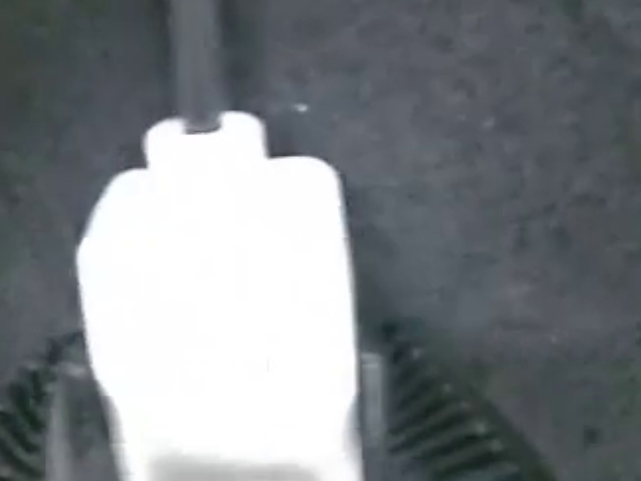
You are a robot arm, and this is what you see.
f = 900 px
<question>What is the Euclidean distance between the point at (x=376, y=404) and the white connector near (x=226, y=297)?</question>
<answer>about 0.9 inches</answer>
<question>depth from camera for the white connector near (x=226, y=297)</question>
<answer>about 4.0 inches</answer>
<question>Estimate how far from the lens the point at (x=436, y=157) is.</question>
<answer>about 4.3 inches</answer>
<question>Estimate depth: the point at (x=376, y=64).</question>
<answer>about 4.1 inches</answer>
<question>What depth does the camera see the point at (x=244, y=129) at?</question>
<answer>about 4.1 inches</answer>
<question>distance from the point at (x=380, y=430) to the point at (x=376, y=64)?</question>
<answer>about 1.7 inches</answer>
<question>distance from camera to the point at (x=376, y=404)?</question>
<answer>about 4.4 inches</answer>
